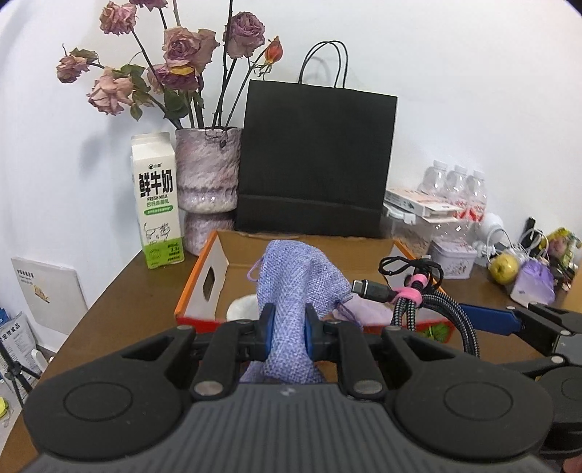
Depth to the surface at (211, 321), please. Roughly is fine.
25 centimetres, roughly.

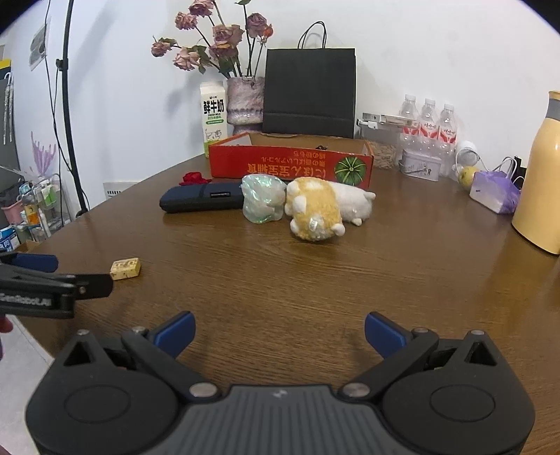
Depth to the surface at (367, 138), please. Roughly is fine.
61 centimetres, roughly.

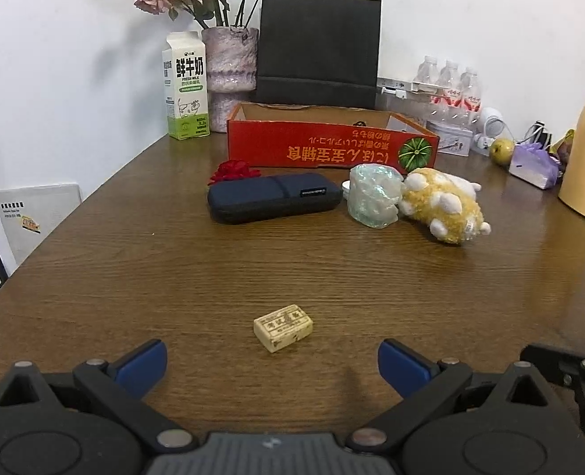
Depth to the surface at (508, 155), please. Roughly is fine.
64 centimetres, roughly.

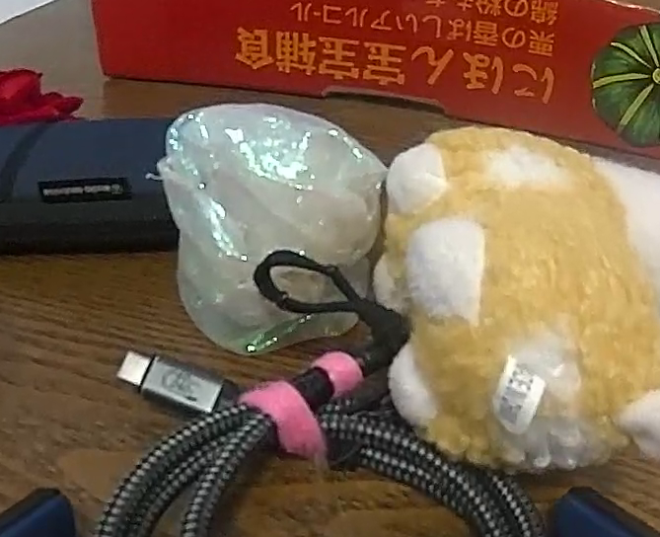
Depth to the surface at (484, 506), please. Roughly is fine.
14 centimetres, roughly.

